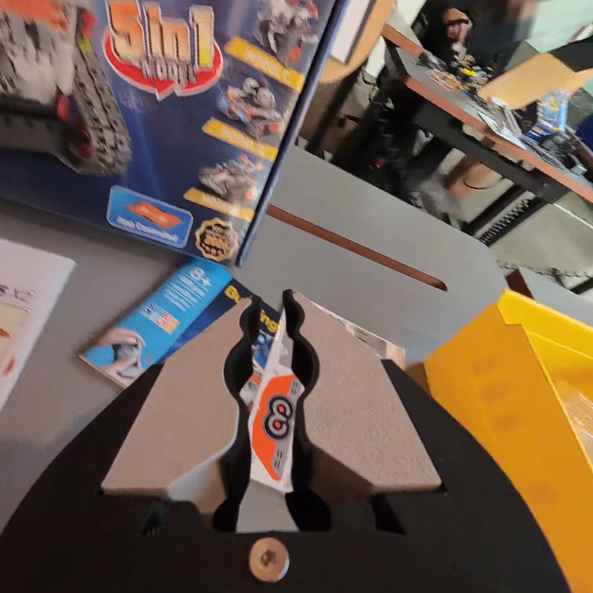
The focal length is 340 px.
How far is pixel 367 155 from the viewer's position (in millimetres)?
1983

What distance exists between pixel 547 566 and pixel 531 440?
21.3 centimetres

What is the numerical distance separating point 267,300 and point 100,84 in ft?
0.586

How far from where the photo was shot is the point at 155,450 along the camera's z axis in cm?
6.6

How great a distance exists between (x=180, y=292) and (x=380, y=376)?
0.629ft

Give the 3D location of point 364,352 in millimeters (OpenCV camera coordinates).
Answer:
(20, 17, 99)

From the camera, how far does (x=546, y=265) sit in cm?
305.2

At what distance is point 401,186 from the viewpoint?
2033mm

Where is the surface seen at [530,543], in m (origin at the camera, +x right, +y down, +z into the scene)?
(0.038, 0.041, 0.055)

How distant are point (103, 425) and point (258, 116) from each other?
0.203 m

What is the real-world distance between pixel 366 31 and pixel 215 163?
0.166 meters

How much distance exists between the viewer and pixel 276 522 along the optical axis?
189mm

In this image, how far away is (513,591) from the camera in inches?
1.92

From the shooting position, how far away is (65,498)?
56mm

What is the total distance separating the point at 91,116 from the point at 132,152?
0.087 feet

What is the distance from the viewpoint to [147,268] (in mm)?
253

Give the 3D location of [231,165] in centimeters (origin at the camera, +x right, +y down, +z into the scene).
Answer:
(-4.4, -8.5, 22.7)

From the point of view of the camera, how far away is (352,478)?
64mm
